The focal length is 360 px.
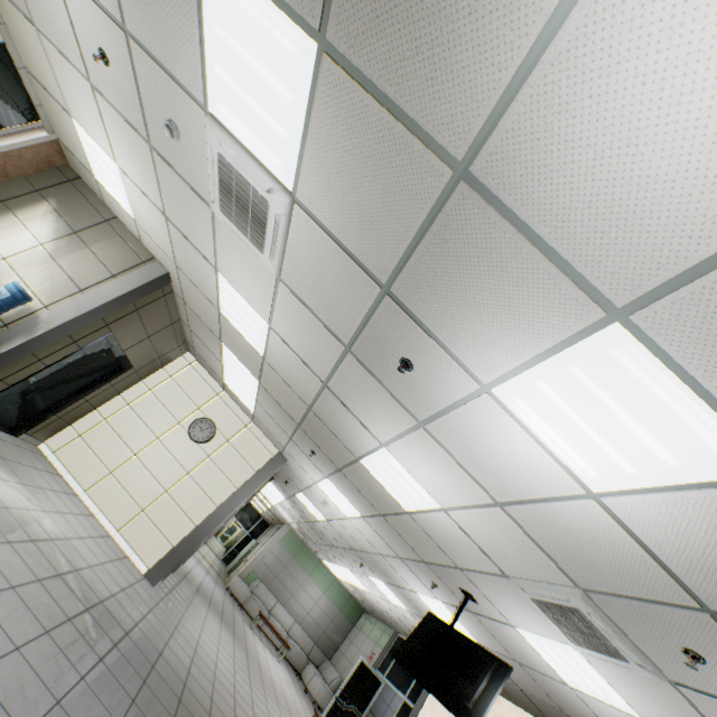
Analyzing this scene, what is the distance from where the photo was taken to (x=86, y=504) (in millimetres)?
6824

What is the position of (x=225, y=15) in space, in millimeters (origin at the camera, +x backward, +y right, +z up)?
(-2148, -796, 2058)

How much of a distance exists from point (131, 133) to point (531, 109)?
4283 millimetres

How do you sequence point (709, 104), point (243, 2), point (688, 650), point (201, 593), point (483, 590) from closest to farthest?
point (709, 104)
point (243, 2)
point (688, 650)
point (483, 590)
point (201, 593)

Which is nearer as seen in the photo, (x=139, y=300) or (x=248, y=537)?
(x=139, y=300)

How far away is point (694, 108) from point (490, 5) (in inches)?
31.2

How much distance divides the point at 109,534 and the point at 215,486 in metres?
1.94

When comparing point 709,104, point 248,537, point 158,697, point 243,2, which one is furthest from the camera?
point 248,537

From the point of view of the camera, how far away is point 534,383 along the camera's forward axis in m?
2.20

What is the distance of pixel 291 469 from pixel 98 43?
7.76 m

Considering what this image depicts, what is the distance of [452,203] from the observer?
1877mm

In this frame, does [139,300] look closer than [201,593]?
Yes

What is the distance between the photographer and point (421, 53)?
157 centimetres

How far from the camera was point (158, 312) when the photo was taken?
6.57 meters

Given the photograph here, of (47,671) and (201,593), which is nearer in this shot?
(47,671)

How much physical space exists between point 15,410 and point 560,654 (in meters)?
8.71

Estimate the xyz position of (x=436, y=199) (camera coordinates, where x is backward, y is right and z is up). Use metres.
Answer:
(-1.93, 0.42, 0.85)

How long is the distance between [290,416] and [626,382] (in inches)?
199

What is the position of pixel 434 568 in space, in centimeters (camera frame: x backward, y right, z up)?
(-564, 119, -331)

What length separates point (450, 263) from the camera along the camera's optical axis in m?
2.10

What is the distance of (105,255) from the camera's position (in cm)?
573

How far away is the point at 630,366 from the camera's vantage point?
1750 millimetres

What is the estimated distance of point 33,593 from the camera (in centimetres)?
336
